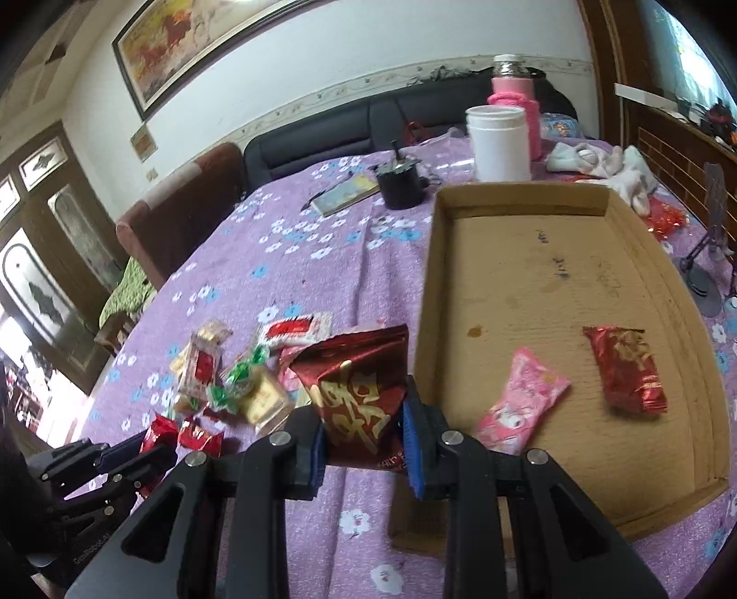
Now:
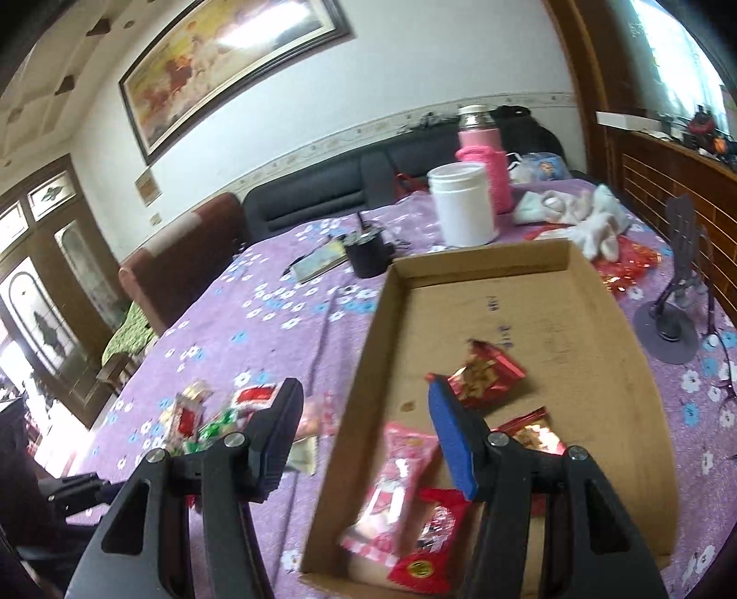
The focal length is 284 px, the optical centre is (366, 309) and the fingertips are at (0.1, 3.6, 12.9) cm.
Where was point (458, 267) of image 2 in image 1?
[508, 199]
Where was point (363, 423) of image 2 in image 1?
[432, 349]
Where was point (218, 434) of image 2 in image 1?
[248, 375]
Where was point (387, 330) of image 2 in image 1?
[440, 256]
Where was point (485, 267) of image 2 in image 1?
[534, 202]
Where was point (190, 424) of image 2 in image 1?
[209, 368]
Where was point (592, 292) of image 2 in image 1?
[634, 237]
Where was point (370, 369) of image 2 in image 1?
[433, 290]
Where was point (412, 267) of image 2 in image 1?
[461, 196]
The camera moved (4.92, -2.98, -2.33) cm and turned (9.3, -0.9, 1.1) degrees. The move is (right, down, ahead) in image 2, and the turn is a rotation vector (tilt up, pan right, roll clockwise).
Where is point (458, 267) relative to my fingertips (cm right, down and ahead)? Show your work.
In image 1: (508, 199)
Lens distortion: too large to triangulate
Depth by eye ≈ 29.3 cm
Right of the camera ≈ 9.9 cm
Down from the camera ≈ -4.6 cm
Offset = (right, down, depth) − fingertips = (9.9, -4.6, 29.3) − (0.1, 3.6, 12.9) = (9.8, -8.2, 16.4) cm
Between the fingers? no
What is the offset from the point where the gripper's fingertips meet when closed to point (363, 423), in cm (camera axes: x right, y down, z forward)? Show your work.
In image 1: (432, 349)
Lens distortion: small
Without the rotation = (432, 349) rotated by (-9.3, 0.9, -1.1) degrees = (441, 396)
Disparity in x = 441 − 363 = 78 px
Pixels from centre = 441 − 366 = 75 px
Depth = (focal length × move right − pixels from centre × move ahead) ÷ disparity = (284 × 4.92 − 75 × (-2.33)) ÷ 78 = (1397.28 − (-174.75)) ÷ 78 = 1572.03 ÷ 78 = 20.2 cm
Right of the camera ≈ -0.2 cm
Down from the camera ≈ 8.6 cm
Offset = (right, down, depth) − fingertips = (-0.2, 8.6, 20.2) − (0.1, 3.6, 12.9) = (-0.3, 5.0, 7.3) cm
Between the fingers? no
